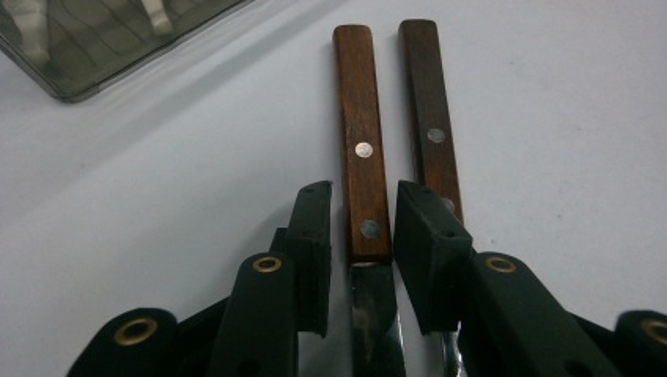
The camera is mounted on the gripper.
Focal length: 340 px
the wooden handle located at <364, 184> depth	94 mm
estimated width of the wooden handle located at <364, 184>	11 mm
